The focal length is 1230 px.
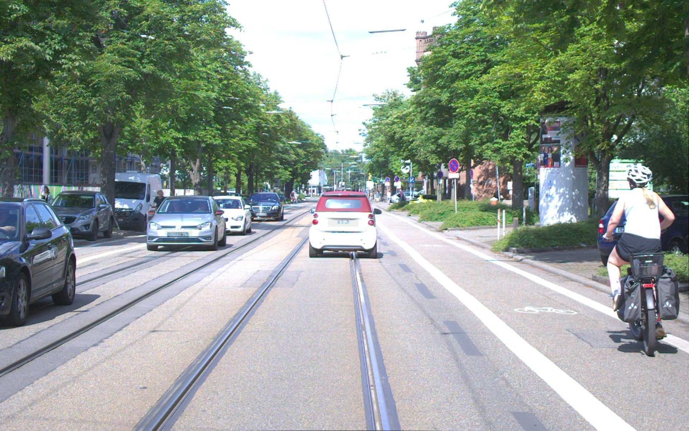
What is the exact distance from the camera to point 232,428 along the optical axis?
7.94 meters

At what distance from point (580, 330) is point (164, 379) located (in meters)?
5.86

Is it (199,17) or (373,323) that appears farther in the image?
(199,17)

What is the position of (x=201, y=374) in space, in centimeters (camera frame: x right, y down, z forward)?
(-118, 135, 1027)

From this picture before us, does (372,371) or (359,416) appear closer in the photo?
(359,416)

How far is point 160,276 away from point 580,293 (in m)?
7.27

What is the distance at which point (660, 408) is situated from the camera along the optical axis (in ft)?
29.7

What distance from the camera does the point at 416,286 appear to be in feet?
65.2

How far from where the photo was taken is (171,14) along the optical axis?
43.5 m

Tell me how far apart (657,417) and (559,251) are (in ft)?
78.4

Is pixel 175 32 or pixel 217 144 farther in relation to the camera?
pixel 217 144

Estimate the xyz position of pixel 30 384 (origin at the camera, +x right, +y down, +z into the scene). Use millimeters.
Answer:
(-2420, 1337, 9558)

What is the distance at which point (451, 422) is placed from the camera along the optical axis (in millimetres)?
8227

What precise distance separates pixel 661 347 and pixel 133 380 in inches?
195

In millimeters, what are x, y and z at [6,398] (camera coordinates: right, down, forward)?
(-2469, 1367, 9034)

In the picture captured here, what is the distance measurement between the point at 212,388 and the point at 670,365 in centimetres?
448

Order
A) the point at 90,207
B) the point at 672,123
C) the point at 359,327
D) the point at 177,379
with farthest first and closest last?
the point at 90,207
the point at 672,123
the point at 359,327
the point at 177,379

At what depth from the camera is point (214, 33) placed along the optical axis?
43.8 metres

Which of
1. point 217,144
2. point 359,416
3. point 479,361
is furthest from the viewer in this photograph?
point 217,144

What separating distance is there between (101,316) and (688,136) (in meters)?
30.4

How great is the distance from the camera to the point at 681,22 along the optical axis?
26.1 metres

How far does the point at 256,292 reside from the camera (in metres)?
18.4

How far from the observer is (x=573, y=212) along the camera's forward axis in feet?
127
